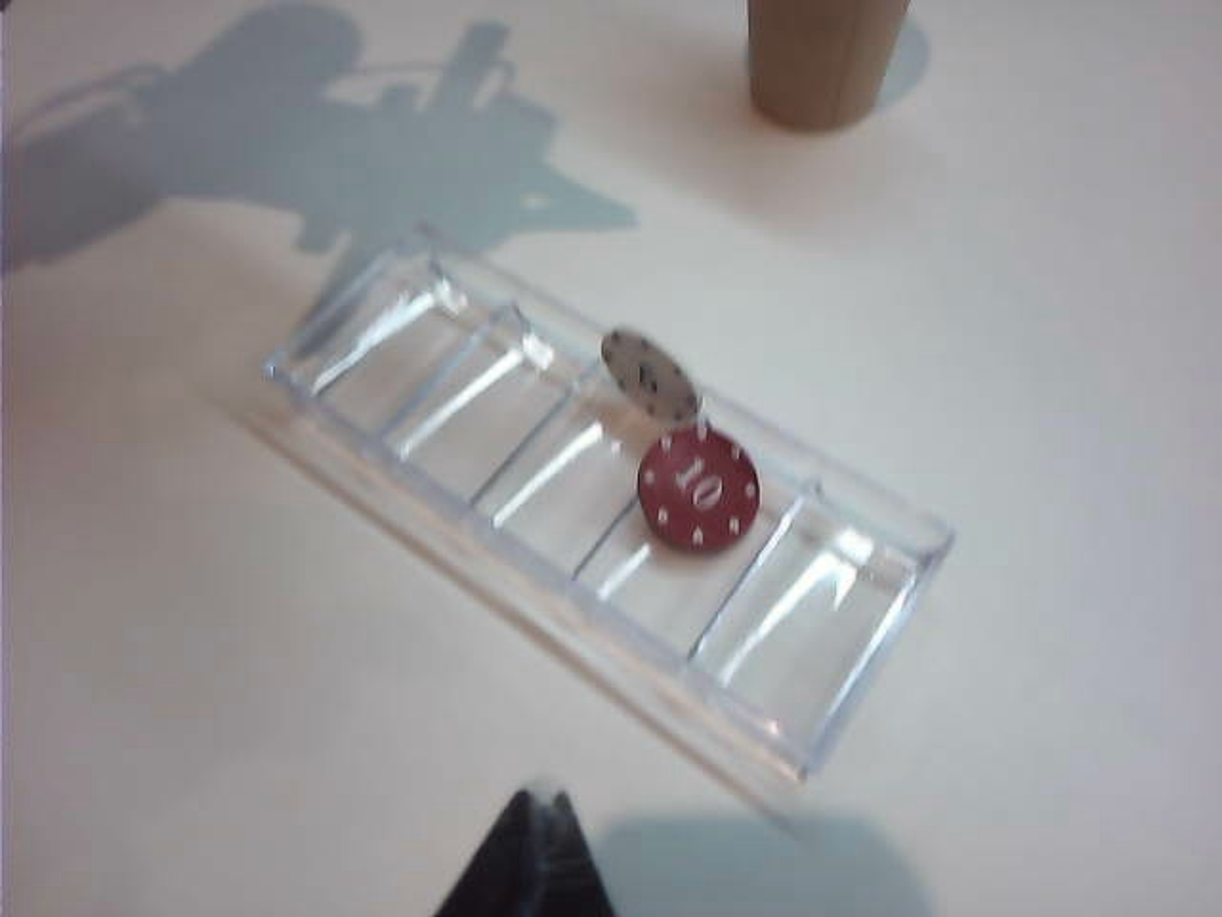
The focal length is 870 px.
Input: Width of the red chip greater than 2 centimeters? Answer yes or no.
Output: Yes
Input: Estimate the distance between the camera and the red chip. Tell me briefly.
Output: Looks like 26.4 centimeters.
